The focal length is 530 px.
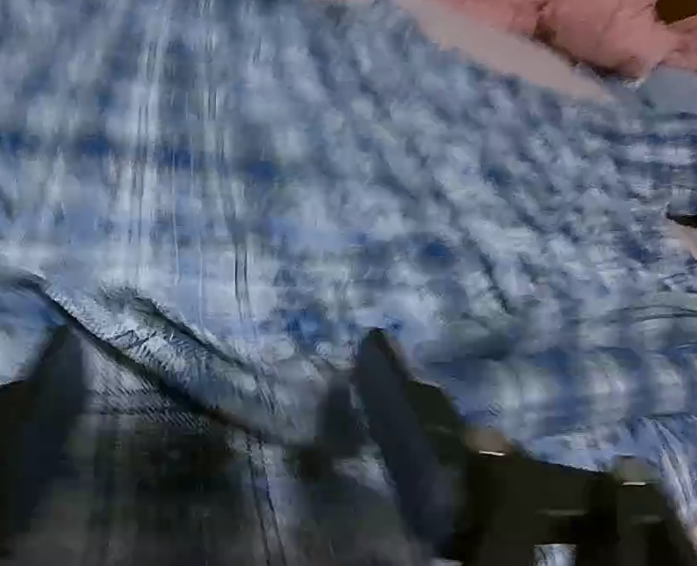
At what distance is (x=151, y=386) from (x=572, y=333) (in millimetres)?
214

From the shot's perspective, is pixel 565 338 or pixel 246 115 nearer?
pixel 565 338

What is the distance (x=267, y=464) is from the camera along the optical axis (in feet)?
0.495

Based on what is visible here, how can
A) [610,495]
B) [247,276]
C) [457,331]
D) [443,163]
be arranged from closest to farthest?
1. [610,495]
2. [247,276]
3. [457,331]
4. [443,163]

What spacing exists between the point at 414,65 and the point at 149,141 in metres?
0.345

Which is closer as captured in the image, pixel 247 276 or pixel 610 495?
pixel 610 495

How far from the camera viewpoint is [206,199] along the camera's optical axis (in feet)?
0.755

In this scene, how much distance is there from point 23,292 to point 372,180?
20.2cm

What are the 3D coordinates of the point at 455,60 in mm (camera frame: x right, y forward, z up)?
(128, 542, 237)

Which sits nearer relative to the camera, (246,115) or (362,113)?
(246,115)

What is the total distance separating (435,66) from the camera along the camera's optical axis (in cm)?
51.8

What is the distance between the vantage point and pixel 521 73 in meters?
0.686

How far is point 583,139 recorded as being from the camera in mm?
506

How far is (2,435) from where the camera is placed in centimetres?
6.6

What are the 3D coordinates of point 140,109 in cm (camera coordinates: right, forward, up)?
(-11.4, 26.5, 9.6)

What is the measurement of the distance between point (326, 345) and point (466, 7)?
95.3 centimetres

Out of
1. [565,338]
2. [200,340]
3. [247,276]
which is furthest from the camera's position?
[565,338]

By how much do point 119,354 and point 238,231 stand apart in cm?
8.4

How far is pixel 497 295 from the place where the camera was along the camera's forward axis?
26.6 cm

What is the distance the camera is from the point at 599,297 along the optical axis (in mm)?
311

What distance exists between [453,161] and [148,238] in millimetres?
242

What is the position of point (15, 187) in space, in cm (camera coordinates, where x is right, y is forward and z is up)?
(-13.8, 18.7, 3.7)

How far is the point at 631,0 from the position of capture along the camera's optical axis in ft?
2.756
